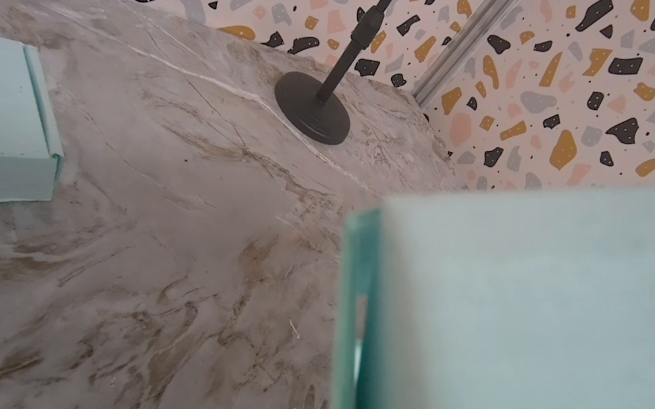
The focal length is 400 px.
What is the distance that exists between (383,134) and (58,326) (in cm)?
51.9

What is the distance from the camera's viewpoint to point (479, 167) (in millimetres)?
817

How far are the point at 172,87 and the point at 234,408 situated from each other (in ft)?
1.035

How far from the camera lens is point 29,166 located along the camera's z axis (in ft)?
0.917

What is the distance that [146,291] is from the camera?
0.999ft

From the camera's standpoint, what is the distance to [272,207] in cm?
42.9

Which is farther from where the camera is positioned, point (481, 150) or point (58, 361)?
point (481, 150)

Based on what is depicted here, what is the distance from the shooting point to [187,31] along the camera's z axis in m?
0.527

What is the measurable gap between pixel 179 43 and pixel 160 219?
24.2 cm

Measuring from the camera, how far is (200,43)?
0.528 metres

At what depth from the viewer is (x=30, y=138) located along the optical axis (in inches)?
11.14

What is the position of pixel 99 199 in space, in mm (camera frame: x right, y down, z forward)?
(-175, -2, 329)

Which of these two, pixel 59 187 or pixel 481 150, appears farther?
pixel 481 150

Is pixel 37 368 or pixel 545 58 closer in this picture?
pixel 37 368

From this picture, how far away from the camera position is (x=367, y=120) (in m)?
0.668

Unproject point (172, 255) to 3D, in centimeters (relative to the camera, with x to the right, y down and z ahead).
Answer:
(-12.4, 4.0, 33.4)

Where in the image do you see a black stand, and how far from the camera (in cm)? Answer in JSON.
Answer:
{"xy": [313, 109], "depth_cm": 55.6}

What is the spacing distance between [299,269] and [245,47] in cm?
32.3
